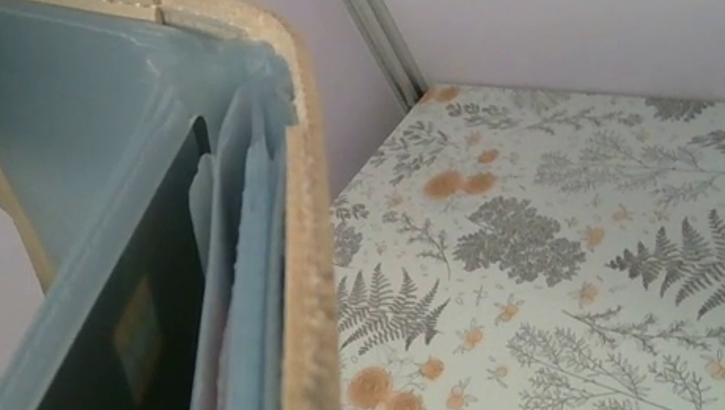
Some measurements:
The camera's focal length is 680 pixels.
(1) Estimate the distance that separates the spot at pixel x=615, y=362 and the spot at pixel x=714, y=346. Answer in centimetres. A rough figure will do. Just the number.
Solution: 6
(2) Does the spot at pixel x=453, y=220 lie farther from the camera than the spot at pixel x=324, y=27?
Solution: no
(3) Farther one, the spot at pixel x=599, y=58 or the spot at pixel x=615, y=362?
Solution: spot at pixel x=599, y=58
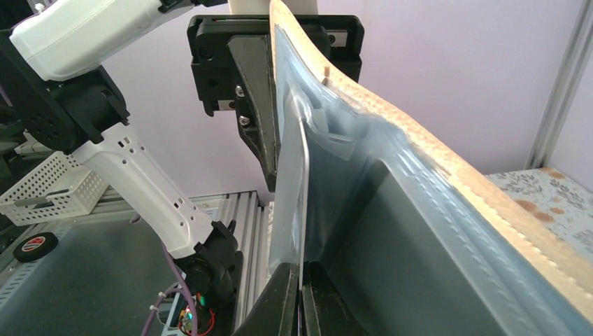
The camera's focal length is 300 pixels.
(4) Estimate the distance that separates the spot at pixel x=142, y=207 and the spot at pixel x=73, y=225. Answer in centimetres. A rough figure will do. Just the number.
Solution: 52
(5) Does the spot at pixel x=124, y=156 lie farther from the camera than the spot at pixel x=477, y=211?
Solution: yes
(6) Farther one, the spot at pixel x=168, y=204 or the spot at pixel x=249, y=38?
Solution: spot at pixel x=168, y=204
